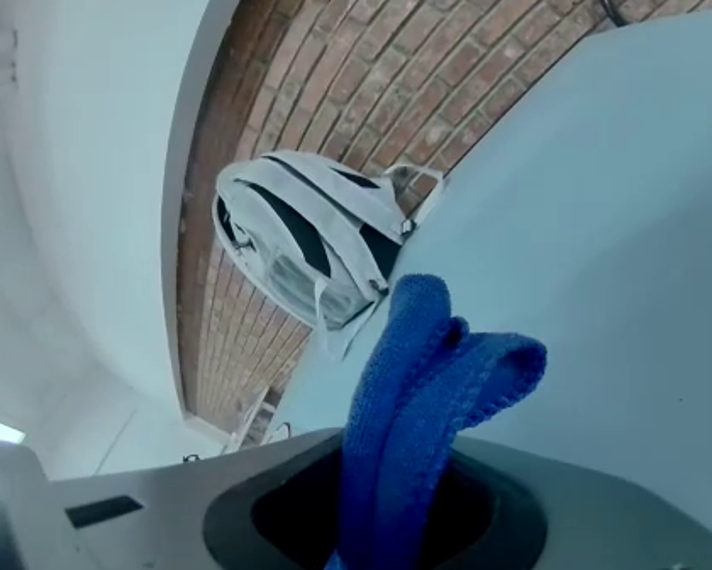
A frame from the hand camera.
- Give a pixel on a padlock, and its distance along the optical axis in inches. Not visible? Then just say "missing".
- missing
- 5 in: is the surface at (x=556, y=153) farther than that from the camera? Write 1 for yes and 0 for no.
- 1
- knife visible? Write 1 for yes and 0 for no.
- 0
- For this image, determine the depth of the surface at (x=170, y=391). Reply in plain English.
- Depth: 83.8 in.
